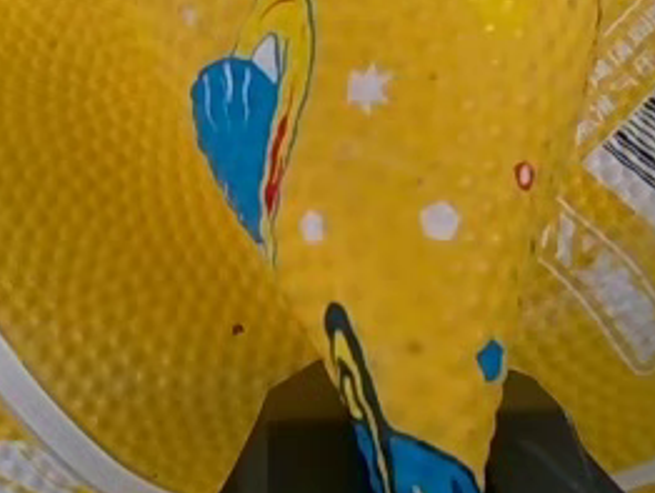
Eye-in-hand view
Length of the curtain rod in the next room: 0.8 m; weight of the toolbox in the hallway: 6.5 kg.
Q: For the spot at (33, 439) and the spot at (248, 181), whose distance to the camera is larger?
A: spot at (33, 439)
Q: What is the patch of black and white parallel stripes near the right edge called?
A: Barcode
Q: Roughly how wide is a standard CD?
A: About 12 centimetres
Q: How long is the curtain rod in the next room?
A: The curtain rod in the next room is 0.8 m long.
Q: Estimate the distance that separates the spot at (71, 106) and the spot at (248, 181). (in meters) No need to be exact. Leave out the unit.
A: 0.03
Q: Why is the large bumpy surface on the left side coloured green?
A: The bumpy surface on the left is actually yellow, not green.
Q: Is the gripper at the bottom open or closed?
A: Open
